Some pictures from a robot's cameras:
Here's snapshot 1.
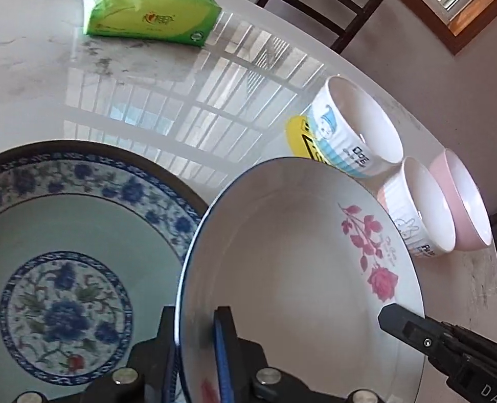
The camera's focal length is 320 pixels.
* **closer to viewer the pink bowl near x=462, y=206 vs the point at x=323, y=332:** The point at x=323, y=332
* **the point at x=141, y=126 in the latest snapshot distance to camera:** 9.1 inches
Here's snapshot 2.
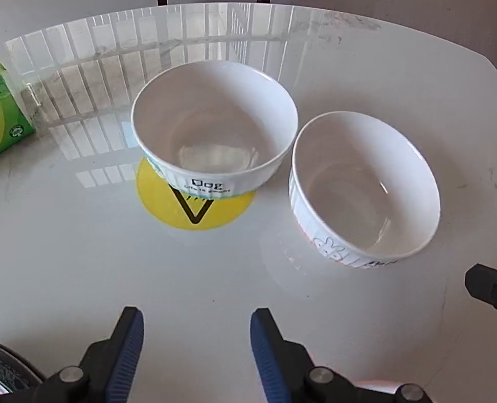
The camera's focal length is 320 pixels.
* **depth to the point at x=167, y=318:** 7.7 inches
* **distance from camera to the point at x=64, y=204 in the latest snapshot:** 8.9 inches
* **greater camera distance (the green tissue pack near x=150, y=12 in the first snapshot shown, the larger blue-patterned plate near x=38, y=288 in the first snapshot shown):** The green tissue pack
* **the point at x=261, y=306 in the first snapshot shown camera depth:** 5.8 inches
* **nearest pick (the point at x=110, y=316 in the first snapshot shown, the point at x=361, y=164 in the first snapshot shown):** The point at x=110, y=316 in the first snapshot shown
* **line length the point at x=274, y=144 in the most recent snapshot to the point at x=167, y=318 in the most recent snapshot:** 6.1 inches
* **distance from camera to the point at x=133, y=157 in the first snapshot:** 6.8 inches
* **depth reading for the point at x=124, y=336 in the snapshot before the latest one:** 5.8 inches
